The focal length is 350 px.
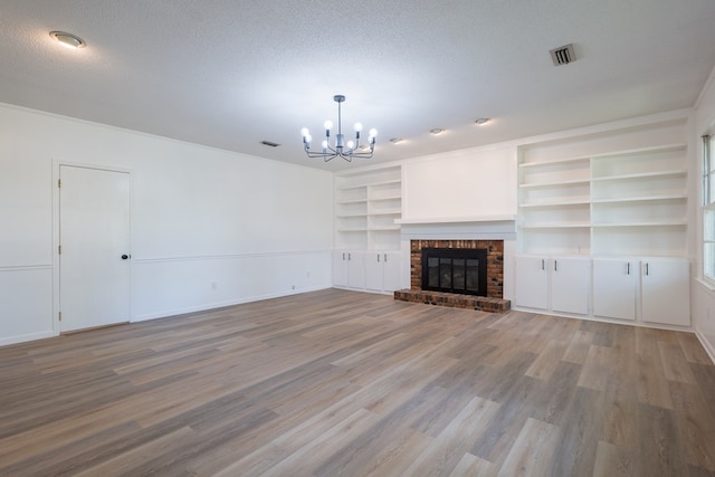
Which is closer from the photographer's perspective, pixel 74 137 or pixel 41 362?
pixel 41 362

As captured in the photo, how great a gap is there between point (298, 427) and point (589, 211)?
507cm

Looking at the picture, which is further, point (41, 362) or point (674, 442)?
point (41, 362)

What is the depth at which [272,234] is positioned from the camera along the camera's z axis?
6801mm

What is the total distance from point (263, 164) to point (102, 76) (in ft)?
11.4

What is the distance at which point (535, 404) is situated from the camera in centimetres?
246

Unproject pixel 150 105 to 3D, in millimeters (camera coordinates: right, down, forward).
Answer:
(-2357, -1512, 3926)

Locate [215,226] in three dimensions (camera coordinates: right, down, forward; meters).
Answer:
(-2.43, -0.21, 5.89)

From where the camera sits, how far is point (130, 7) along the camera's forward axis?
226cm

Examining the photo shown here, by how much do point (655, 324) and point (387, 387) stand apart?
3.89m

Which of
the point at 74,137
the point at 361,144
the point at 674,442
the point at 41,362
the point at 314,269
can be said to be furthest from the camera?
the point at 314,269

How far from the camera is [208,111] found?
4.09 metres

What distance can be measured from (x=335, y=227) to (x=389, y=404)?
5.89 metres

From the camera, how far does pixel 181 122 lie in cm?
451

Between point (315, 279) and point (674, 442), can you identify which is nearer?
point (674, 442)

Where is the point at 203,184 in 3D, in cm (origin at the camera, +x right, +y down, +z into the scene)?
(-255, -89, 574)

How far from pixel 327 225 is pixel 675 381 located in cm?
632

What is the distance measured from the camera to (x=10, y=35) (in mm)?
2539

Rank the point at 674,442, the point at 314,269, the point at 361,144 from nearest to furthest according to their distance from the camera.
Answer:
the point at 674,442
the point at 361,144
the point at 314,269

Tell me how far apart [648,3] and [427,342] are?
10.9ft

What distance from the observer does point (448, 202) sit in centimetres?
632

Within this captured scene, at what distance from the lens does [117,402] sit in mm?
2557

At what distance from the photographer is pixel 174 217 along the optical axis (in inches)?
212
